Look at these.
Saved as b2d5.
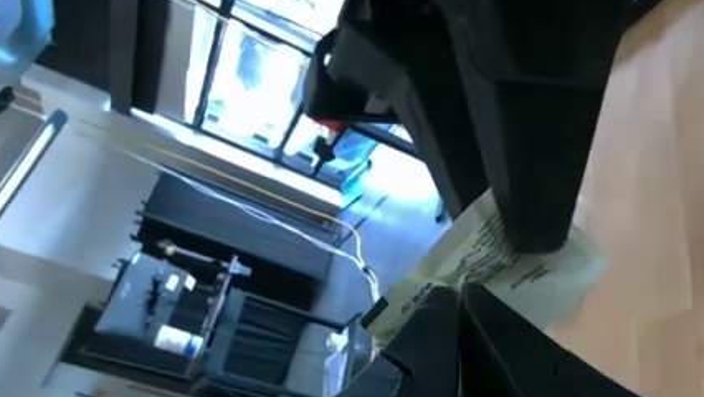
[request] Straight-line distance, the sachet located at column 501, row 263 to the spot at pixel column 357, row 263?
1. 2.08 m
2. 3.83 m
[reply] 2.
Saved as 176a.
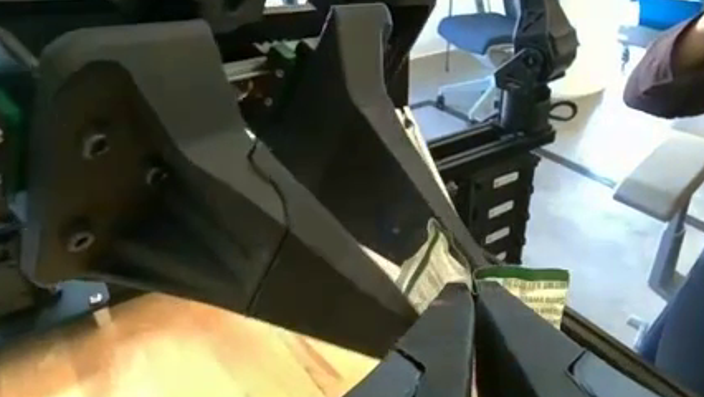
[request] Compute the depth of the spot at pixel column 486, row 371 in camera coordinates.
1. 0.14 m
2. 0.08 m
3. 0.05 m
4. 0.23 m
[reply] 2.
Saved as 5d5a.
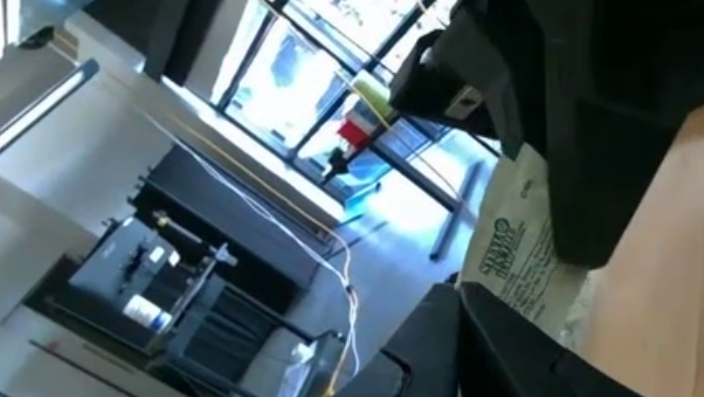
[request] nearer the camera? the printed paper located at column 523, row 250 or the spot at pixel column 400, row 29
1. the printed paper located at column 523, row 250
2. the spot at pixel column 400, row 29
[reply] 1.
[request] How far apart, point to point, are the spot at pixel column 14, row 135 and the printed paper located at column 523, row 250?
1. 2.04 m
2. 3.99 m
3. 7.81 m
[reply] 2.
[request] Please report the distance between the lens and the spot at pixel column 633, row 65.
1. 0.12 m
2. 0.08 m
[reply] 1.
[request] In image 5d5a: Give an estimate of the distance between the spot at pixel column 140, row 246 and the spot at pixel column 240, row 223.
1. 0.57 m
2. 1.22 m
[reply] 2.
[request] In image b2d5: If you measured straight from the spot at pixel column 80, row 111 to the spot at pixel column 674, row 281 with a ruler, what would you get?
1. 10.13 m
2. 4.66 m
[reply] 2.
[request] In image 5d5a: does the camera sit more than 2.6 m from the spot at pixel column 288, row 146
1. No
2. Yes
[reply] 2.
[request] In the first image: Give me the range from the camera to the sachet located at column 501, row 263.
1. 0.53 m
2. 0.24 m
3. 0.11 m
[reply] 3.
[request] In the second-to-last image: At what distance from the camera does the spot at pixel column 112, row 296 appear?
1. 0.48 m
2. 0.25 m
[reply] 1.
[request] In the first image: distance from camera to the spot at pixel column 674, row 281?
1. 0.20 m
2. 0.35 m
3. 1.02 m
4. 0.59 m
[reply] 2.
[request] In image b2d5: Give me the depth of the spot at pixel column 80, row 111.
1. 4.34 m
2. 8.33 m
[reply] 1.
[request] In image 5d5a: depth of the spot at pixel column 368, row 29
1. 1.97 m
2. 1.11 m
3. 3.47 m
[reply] 3.
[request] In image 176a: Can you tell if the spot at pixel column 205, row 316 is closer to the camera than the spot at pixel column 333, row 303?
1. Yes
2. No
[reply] 2.
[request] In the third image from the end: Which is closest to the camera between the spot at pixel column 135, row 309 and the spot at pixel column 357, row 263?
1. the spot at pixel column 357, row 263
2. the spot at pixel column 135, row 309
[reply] 2.
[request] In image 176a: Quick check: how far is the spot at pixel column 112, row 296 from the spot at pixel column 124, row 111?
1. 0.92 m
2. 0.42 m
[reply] 2.
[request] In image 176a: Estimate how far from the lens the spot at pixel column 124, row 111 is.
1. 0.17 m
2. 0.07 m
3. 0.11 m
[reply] 3.
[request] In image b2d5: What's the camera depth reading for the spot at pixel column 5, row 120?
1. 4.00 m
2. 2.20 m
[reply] 1.
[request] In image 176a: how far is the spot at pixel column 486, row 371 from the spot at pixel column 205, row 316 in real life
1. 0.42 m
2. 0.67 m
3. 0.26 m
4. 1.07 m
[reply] 1.
